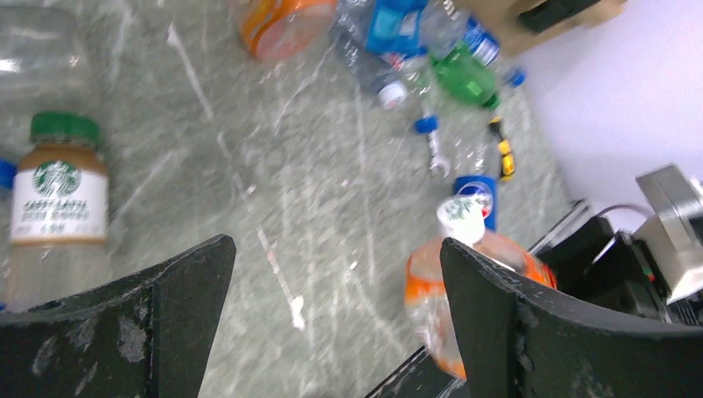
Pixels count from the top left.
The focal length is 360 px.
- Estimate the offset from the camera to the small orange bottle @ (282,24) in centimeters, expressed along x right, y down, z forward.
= (-6.2, -16.0, 32.2)
